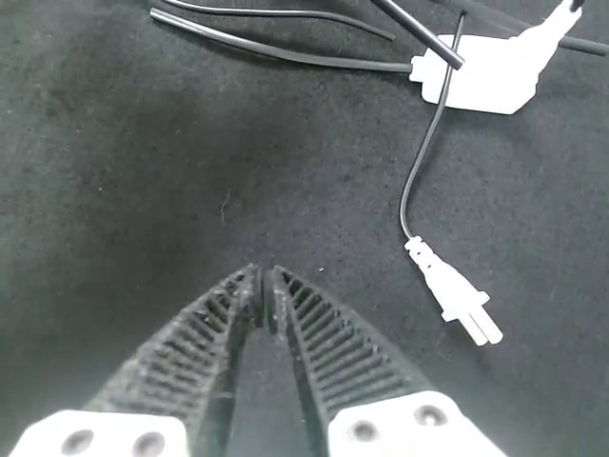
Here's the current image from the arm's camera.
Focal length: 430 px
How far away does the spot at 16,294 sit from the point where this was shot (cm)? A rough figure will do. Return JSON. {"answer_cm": 18}
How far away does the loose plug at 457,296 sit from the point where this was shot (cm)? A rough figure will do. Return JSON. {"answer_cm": 18}
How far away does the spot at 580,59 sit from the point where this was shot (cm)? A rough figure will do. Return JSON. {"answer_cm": 23}
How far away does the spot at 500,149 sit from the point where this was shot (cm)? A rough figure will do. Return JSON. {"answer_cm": 21}
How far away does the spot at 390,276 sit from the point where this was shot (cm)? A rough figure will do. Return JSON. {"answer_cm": 19}
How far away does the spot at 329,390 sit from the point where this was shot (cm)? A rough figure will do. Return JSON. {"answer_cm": 9}
